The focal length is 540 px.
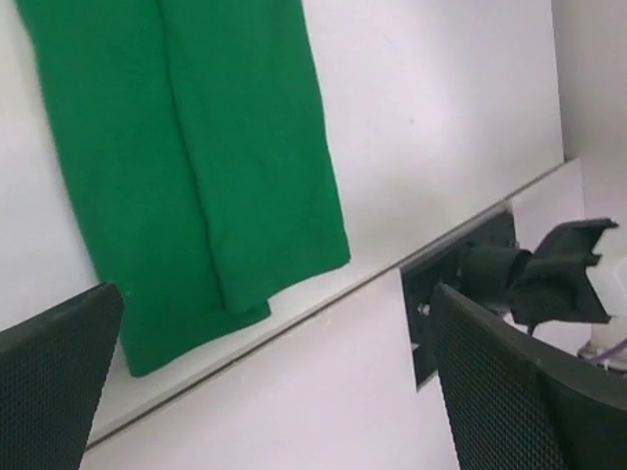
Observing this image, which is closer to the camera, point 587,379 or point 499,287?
point 587,379

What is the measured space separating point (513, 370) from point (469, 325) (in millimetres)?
24

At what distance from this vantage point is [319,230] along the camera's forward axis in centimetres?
41.3

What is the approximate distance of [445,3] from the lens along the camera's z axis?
0.51 meters

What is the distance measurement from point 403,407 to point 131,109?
0.36 m

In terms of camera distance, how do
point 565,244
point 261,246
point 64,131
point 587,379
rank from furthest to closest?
1. point 565,244
2. point 261,246
3. point 64,131
4. point 587,379

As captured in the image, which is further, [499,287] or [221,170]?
[499,287]

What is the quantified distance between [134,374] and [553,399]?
0.28 metres

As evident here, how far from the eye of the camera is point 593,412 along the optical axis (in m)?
0.07

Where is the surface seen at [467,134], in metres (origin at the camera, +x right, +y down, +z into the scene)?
(0.155, -0.102, 0.551)

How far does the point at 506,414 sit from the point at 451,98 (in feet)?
1.55

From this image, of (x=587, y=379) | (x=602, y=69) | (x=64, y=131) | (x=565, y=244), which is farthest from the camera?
(x=602, y=69)

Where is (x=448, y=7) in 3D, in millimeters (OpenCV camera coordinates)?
(127, -215, 512)

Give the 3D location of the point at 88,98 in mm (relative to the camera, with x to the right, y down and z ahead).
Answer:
(-125, -76, 294)

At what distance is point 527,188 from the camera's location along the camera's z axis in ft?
2.10

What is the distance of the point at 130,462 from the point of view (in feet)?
1.07

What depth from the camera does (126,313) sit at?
1.026 ft

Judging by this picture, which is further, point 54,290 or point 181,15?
point 181,15

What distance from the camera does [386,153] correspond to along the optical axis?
47.1 centimetres

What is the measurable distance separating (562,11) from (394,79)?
0.36 m

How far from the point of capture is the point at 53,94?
28.1 cm

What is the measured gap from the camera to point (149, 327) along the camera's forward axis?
32.3 centimetres

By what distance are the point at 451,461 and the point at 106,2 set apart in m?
0.53
